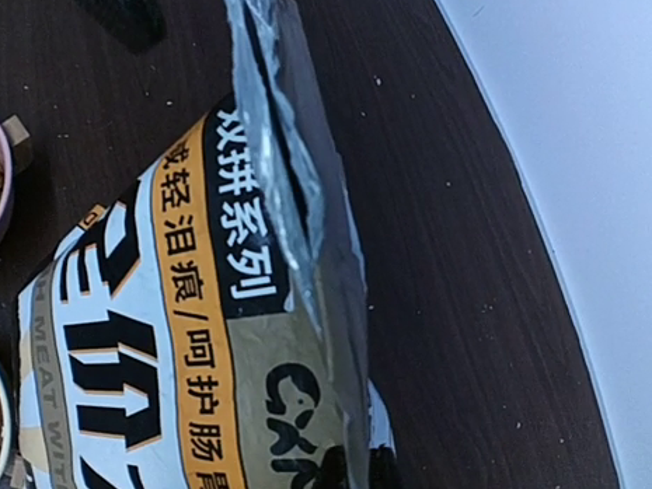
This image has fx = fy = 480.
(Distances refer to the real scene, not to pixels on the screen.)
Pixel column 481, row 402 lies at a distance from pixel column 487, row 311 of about 0.098 m.
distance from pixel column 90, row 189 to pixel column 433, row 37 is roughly 0.471 m
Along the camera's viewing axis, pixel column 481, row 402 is 0.450 m out.
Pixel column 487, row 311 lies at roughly 0.487 m from the camera.
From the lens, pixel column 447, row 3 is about 0.628 m away.
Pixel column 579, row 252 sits 0.560 m from the camera.
